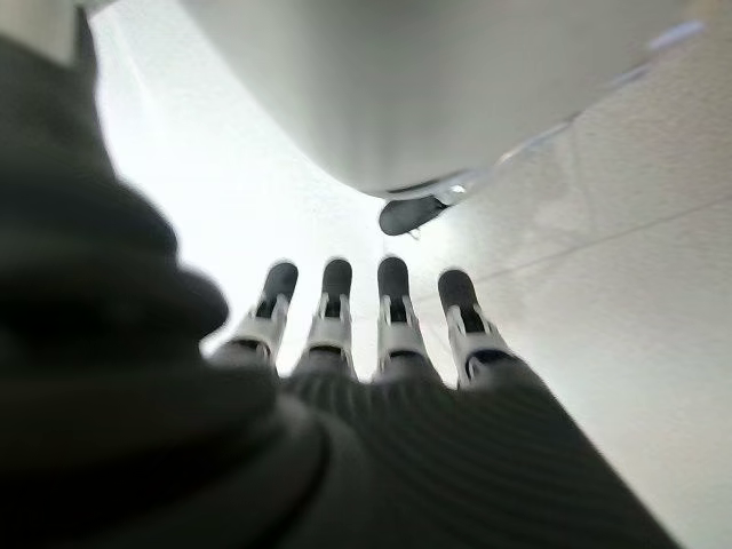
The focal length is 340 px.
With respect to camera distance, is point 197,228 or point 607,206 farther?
point 197,228

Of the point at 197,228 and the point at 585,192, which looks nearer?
the point at 585,192

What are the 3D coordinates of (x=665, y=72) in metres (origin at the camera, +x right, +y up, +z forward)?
(0.442, 0.282, 0.449)

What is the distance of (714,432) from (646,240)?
0.325 meters

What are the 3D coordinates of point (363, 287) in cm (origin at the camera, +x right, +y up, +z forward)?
(4.6, -1.2, 60.5)

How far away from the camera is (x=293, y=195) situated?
0.597 meters

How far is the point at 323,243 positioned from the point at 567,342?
1.402ft

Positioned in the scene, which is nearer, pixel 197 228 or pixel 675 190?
pixel 675 190

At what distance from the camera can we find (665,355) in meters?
0.516

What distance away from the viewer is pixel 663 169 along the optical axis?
0.475 m

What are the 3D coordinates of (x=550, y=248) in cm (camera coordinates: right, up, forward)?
(32.7, 5.0, 52.5)

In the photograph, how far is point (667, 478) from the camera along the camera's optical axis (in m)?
0.545

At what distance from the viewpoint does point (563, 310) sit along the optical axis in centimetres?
53.8

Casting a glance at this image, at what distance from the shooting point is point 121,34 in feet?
1.968

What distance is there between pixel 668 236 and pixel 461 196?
0.293m

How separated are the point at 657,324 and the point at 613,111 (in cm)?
31.8

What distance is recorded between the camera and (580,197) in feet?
1.654

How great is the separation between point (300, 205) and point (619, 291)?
51.6cm

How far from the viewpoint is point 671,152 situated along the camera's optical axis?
0.468m

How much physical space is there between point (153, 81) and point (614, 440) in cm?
99.0

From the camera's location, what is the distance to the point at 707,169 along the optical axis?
462 mm
